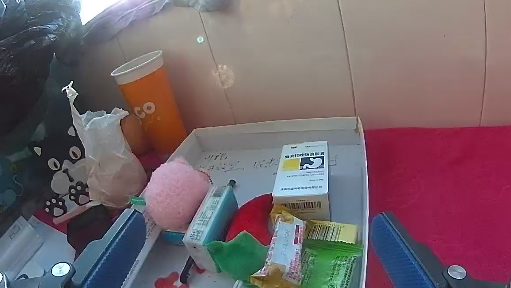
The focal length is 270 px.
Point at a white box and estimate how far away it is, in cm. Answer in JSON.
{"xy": [301, 174], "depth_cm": 25.5}
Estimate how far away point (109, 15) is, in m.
0.433
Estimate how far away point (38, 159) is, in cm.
39.0
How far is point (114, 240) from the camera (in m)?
0.082
